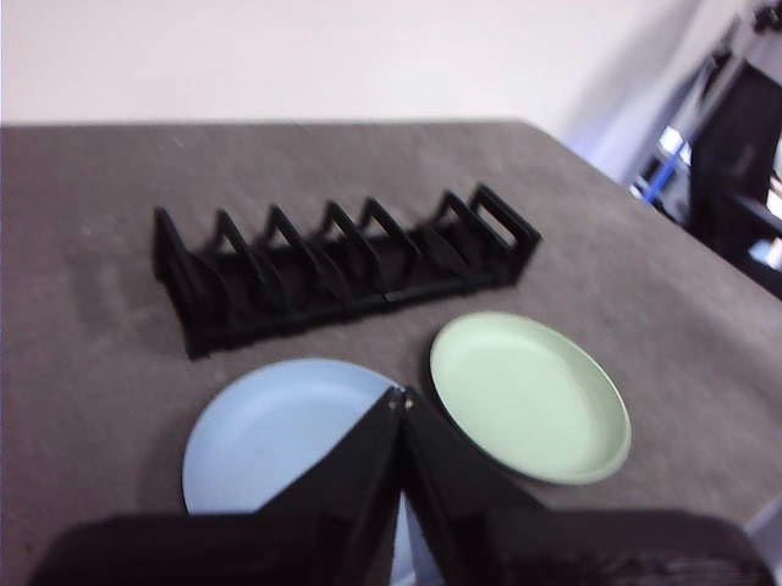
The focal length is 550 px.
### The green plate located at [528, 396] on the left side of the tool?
No.

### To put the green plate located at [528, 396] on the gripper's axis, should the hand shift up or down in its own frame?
Down.

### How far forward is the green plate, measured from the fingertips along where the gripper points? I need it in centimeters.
36.7 centimetres.

